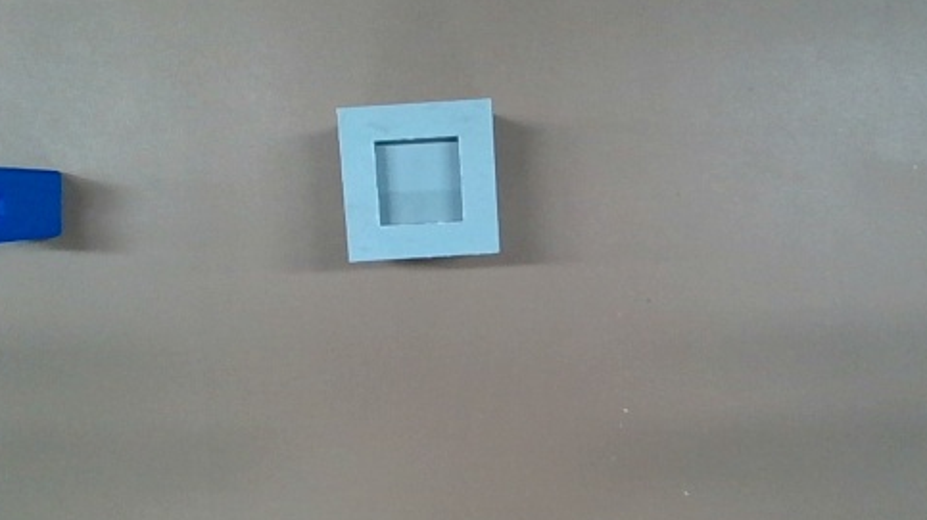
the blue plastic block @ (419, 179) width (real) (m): 0.09
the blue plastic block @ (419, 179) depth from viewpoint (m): 0.44
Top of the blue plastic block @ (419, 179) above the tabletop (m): 0.08
